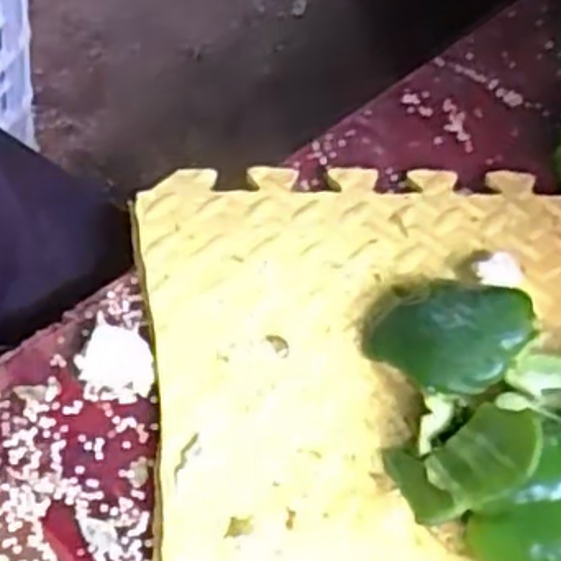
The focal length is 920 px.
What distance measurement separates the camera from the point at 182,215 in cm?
59.7

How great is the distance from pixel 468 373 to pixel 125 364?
0.19 m

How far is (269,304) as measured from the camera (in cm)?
56.5

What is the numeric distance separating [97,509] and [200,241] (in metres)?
0.19

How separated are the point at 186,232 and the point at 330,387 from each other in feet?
0.45

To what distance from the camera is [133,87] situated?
108.5cm

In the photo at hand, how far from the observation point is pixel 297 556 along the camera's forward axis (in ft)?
1.57

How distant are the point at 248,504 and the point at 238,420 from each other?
0.163 feet

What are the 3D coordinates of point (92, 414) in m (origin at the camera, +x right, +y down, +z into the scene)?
(-0.106, 0.076, 0.512)

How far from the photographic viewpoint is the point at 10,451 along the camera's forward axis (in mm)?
490

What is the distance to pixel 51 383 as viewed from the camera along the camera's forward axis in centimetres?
51.7

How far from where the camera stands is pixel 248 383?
1.751ft

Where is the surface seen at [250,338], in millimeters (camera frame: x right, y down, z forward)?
(-19, 35, 550)

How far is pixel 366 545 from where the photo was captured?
491 millimetres

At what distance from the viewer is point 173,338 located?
539 millimetres

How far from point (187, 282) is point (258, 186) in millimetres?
95

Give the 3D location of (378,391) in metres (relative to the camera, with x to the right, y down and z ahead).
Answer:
(0.056, 0.065, 0.543)

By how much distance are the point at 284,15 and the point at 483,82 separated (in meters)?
0.51
